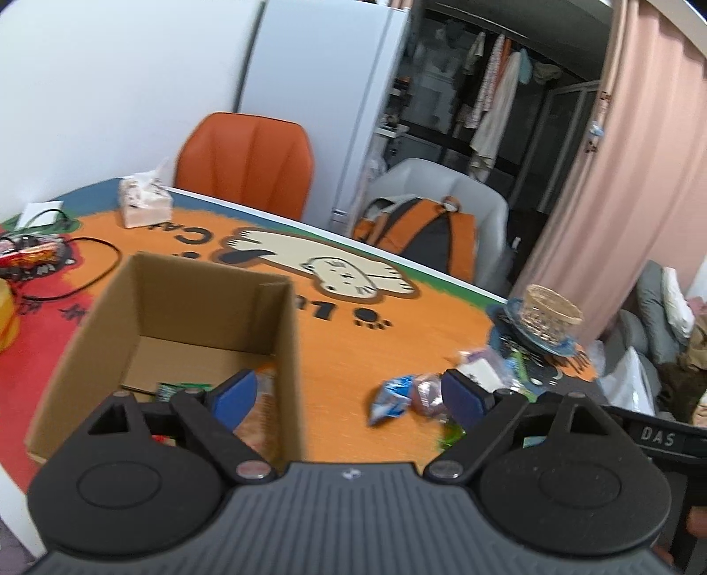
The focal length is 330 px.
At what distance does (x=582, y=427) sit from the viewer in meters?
0.075

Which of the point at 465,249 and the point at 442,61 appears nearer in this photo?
the point at 465,249

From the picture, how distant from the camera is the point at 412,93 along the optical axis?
2766mm

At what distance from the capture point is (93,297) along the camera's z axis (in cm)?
31.6

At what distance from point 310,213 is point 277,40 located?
2.310ft

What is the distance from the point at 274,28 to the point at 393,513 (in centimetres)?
135.3

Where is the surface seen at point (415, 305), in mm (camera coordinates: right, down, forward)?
(99, 16, 508)

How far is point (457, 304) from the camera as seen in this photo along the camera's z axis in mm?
549

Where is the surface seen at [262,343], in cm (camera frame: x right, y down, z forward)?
(-8.9, 4.8, 32.0)

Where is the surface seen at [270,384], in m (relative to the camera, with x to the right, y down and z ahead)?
(-0.076, 0.083, 0.295)

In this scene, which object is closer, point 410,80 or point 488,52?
point 488,52

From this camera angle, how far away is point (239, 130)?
100.3 cm

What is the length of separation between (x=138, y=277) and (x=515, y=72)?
2.772 m

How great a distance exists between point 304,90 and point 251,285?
1033 mm

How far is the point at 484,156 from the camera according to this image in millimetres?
2268

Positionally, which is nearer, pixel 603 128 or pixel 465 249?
pixel 465 249

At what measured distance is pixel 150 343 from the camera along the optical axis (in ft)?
0.934

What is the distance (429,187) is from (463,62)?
200.6 centimetres

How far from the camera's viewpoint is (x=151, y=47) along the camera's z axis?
1.835 feet

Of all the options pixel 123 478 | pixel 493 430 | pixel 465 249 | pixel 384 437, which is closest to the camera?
pixel 123 478

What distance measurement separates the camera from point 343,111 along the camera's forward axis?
1.041 metres

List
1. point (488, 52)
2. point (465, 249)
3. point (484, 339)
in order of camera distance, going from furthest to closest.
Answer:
point (488, 52)
point (465, 249)
point (484, 339)

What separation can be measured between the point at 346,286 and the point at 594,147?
5.130ft
